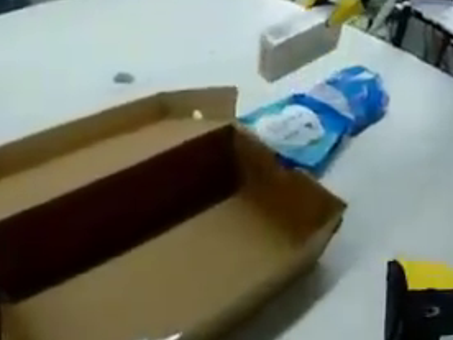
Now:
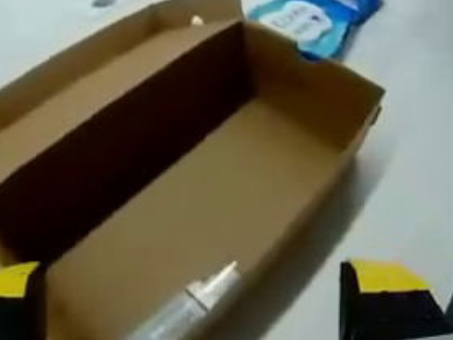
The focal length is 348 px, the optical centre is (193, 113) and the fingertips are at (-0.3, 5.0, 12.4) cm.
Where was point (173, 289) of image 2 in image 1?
out of view
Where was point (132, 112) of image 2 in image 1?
[126, 185]
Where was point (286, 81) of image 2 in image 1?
[264, 183]
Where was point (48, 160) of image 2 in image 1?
[45, 211]
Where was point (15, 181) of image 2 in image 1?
[12, 222]
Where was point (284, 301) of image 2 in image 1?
out of view
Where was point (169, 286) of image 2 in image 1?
[119, 339]
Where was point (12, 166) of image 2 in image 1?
[12, 209]
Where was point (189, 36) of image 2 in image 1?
[186, 130]
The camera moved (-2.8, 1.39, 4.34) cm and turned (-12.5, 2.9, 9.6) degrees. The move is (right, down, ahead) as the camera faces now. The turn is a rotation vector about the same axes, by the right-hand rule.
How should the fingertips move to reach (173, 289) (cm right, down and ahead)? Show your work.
In image 1: out of view, so can't triangulate
Estimated depth ≈ 23.8 cm
Right of the camera ≈ -1.5 cm
Down from the camera ≈ 13.3 cm
Offset = (right, down, depth) - fingertips = (-1.5, 13.3, 23.8) - (-0.3, 5.0, 12.4) = (-1.2, 8.3, 11.4) cm
Is that point where the fingertips would close? no
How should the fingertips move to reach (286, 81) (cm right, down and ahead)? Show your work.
In image 1: (264, 183)
Lens distortion: small
Without the rotation = (264, 183) rotated by (12.5, -2.9, -9.6) degrees = (249, 95)
Shift in x = 249 - 286 = -37 px
Pixels from centre = 249 - 193 = 56 px
Depth = (focal length × move right - pixels from centre × move ahead) / shift = (348 × (-2.8) - 56 × 4.34) / (-37) = (-974.4 - 243.04) / (-37) = -1217.44 / (-37) = 32.9 cm
Right of the camera ≈ 9.1 cm
Down from the camera ≈ -3.2 cm
Offset = (right, down, depth) - fingertips = (9.1, -3.2, 32.9) - (-0.3, 5.0, 12.4) = (9.4, -8.2, 20.5) cm
Is that point where the fingertips would close? no
